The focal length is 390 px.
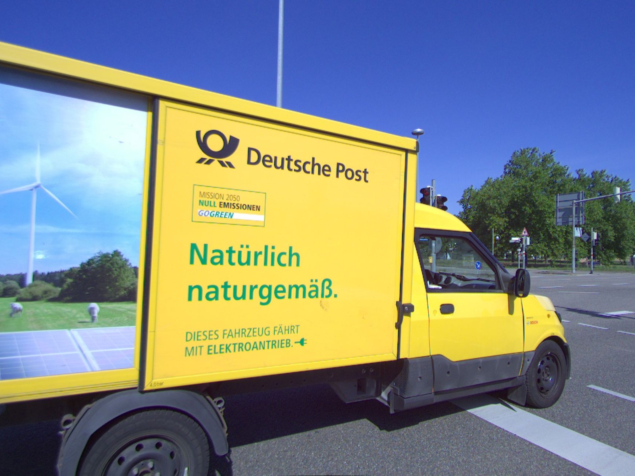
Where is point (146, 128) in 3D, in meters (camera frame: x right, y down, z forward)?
(-0.85, -0.52, 1.97)

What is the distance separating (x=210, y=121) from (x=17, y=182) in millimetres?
900

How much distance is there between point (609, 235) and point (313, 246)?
66.7 m

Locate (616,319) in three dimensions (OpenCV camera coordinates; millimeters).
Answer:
(6380, 1673, 8133)

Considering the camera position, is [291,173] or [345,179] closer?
[291,173]

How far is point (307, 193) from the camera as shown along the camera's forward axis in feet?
7.81

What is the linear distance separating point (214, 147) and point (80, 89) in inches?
25.0

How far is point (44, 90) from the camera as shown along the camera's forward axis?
1811mm

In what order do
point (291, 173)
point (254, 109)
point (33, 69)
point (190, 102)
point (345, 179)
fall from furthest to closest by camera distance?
1. point (345, 179)
2. point (291, 173)
3. point (254, 109)
4. point (190, 102)
5. point (33, 69)

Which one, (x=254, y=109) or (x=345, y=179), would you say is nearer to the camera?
(x=254, y=109)

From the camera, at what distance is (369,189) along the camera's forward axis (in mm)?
2574

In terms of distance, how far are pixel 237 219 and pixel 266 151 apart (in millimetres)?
411

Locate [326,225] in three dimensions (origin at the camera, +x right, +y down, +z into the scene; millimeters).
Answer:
(56, -72, 2432)

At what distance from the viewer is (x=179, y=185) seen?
2.03 m

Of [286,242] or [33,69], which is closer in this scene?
[33,69]

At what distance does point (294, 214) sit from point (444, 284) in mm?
2062

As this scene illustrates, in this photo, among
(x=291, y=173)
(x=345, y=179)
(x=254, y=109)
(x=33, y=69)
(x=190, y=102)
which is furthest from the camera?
(x=345, y=179)

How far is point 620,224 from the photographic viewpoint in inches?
2241

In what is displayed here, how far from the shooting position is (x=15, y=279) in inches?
68.7

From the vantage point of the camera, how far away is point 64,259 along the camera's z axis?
1.79m

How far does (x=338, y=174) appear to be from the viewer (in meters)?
2.47

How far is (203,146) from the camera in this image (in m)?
2.06

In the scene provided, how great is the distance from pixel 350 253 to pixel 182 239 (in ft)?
3.35
